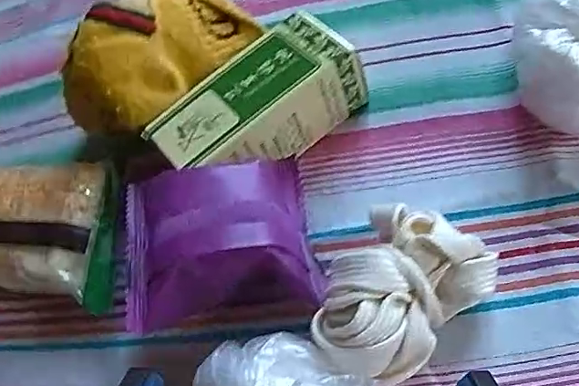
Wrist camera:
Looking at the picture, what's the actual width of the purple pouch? About 5.4 cm
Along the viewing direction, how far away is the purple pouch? About 15.3 cm
